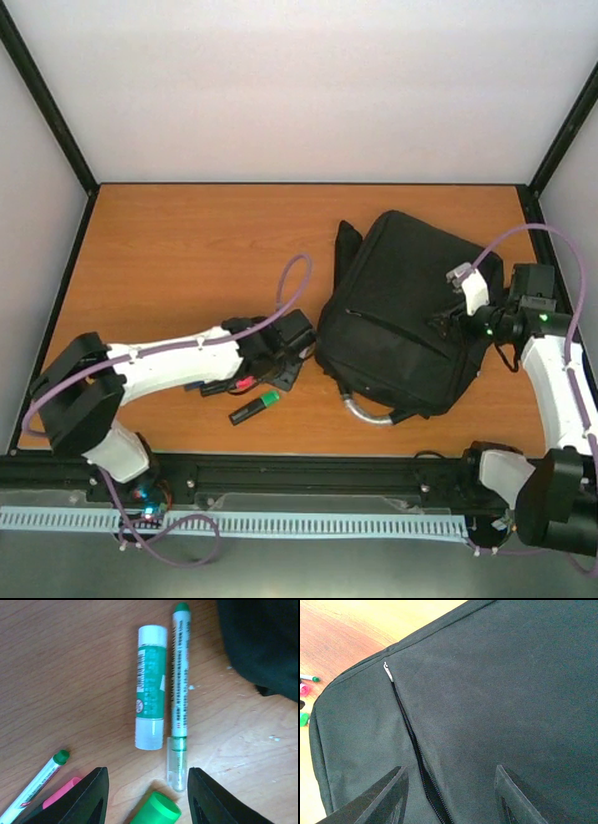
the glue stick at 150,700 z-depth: 12.2 cm.
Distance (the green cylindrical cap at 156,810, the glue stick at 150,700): 7.9 cm.
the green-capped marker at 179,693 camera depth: 12.7 cm.
